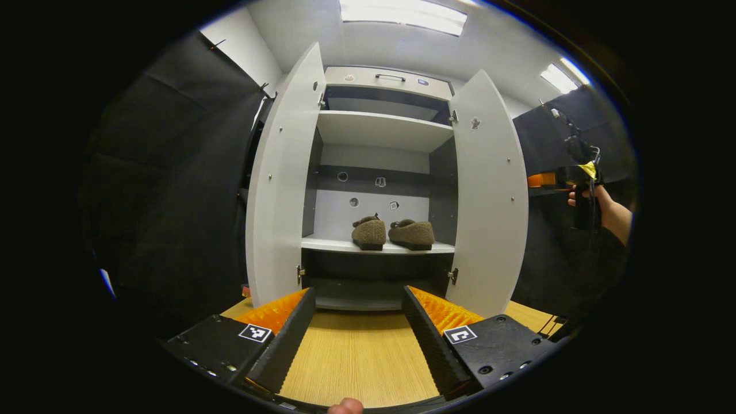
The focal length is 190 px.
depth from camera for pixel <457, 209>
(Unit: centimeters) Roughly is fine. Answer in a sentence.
Pixel <457, 209> lies at roughly 51 centimeters from the camera.
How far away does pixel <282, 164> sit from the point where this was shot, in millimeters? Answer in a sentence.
The camera is separated from pixel <282, 164> by 296 millimeters.
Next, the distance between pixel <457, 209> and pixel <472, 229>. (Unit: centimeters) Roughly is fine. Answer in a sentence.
The Euclidean distance from pixel <457, 209> to pixel <472, 229> measures 12 centimeters.
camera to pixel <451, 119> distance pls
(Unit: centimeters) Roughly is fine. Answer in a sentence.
Pixel <451, 119> sits 51 centimeters from the camera.
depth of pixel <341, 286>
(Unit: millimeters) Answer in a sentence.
The distance from the camera to pixel <341, 286> is 600 millimeters.
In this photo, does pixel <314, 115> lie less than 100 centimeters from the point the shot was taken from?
Yes
